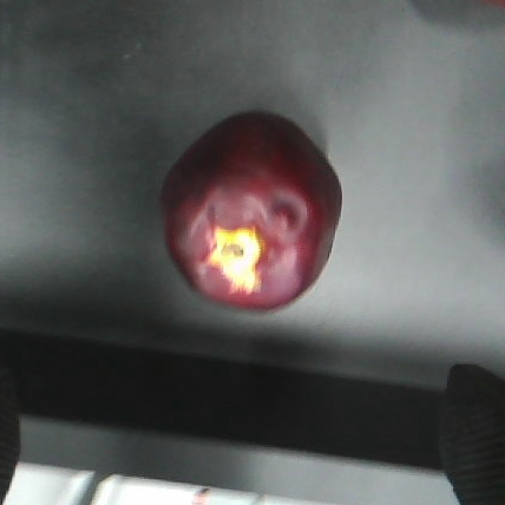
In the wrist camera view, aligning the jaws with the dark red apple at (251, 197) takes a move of 0.01 meters right and 0.02 meters up.
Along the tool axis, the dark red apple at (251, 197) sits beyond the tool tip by 0.10 meters.
